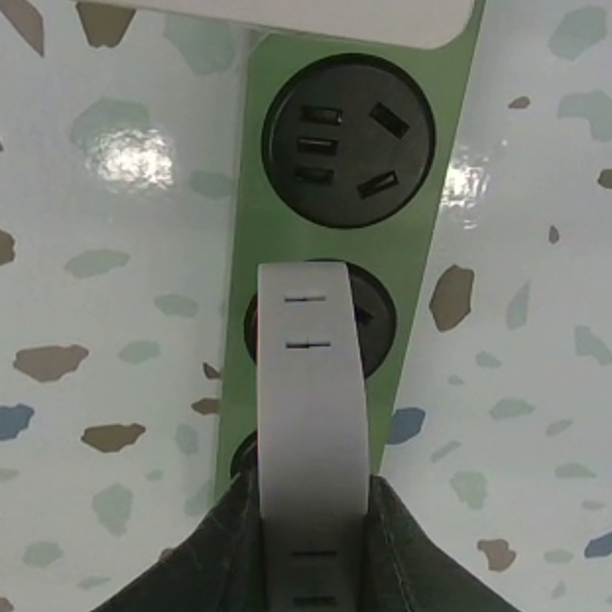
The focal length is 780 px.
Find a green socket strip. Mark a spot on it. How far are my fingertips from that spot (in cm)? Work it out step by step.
Where the fingertips would meet: pixel (315, 495), depth ≈ 14.9 cm
Green socket strip: pixel (392, 250), depth ≈ 17.9 cm
Forward = object depth - fingertip depth = 17.9 - 14.9 = 3.0 cm
Right of the fingertips ≈ 1.7 cm
Down from the fingertips ≈ -5.3 cm
Straight-line distance = sqrt(forward^2 + right^2 + down^2) = sqrt(3.0^2 + 1.7^2 + (-5.3)^2) = 6.3 cm
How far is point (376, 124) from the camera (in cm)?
16.0
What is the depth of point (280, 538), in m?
0.108
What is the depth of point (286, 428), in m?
0.116
